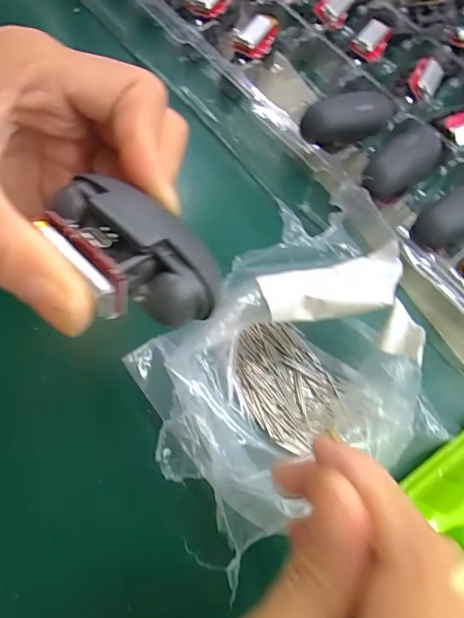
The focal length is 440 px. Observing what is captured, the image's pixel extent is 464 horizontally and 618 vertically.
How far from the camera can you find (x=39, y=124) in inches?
5.94

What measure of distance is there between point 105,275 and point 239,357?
0.12m

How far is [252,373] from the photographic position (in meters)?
0.23

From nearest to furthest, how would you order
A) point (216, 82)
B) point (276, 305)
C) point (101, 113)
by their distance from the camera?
point (101, 113)
point (276, 305)
point (216, 82)

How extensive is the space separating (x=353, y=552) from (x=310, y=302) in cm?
10.2

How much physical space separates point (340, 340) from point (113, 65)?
181 mm

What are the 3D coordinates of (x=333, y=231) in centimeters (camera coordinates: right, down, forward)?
(4.8, -3.7, 20.9)

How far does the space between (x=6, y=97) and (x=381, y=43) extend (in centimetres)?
27.6

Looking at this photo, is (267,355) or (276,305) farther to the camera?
(267,355)

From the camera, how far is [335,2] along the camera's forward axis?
312 mm

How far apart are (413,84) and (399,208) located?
8.7 centimetres

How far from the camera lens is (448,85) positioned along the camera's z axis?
0.966 feet

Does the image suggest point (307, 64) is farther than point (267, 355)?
Yes

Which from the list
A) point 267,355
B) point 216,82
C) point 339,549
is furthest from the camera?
point 216,82

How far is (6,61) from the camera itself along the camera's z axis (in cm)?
13.7

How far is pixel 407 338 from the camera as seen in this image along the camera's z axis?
0.637 ft

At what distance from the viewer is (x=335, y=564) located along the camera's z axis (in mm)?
108

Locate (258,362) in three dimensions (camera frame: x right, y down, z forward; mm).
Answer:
(14, 28, 231)

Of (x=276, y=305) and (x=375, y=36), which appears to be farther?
(x=375, y=36)

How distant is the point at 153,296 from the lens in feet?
0.41

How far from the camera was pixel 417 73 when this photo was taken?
0.29 meters

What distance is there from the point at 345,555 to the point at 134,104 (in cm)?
14.4

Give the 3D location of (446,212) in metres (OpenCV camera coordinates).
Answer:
(0.113, -0.051, 0.231)
